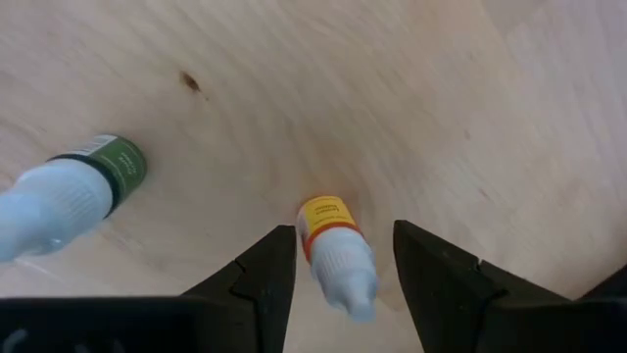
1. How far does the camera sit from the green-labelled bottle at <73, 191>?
That's 6.7 cm.
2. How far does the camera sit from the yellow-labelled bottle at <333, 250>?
That's 8.2 cm.
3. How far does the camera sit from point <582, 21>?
That's 10.3 cm.
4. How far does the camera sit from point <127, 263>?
That's 10.8 cm.
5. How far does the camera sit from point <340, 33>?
That's 9.3 cm.
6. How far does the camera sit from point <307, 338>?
That's 13.3 cm.
